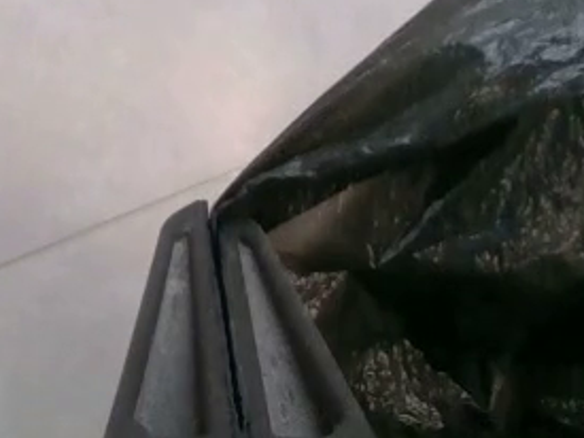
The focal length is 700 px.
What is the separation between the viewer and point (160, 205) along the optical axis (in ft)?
1.340

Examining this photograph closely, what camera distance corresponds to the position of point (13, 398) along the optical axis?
370 millimetres

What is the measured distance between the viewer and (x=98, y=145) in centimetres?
40.1

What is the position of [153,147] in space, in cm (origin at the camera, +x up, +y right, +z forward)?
(4.3, -8.4, 41.4)

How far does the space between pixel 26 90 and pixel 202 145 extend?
0.111 meters

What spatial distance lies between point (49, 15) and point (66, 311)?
176mm

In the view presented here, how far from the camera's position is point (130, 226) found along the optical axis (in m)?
0.402

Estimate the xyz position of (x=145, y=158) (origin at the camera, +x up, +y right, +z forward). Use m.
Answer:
(0.037, -0.089, 0.411)

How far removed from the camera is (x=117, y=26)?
415 millimetres

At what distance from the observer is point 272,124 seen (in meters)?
0.449

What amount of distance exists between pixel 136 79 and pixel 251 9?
0.092 m

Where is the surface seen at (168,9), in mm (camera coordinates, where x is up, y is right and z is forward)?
(131, -78, 432)

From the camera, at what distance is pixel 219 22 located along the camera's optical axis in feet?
1.462

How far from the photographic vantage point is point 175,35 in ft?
1.416

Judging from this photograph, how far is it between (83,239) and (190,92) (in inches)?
4.47

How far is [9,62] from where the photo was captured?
1.265 ft
